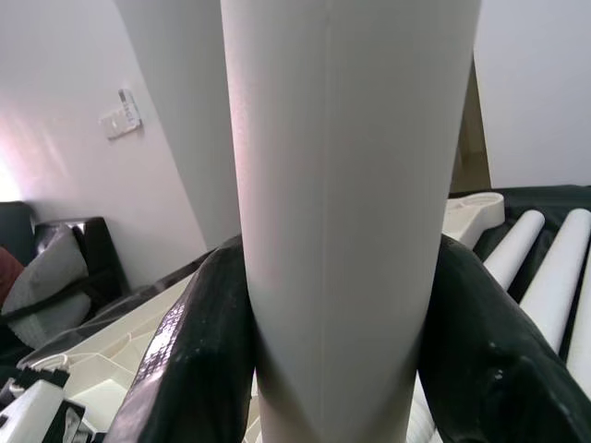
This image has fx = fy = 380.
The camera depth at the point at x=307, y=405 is 7 centimetres.
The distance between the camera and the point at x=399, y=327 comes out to 6 centimetres.
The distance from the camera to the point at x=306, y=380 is 6 centimetres.
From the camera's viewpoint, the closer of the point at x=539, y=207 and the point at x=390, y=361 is the point at x=390, y=361.
